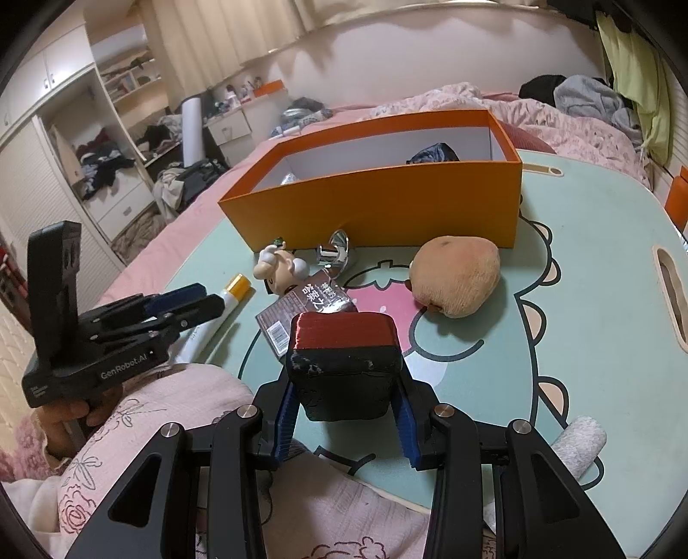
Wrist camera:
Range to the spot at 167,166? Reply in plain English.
The depth is 1.53 metres.
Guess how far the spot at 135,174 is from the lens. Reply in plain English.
The depth is 1.38 metres.
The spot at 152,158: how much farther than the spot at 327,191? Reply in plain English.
Looks like 1.27 metres.
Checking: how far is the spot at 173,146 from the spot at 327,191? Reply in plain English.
Looks like 2.20 metres.
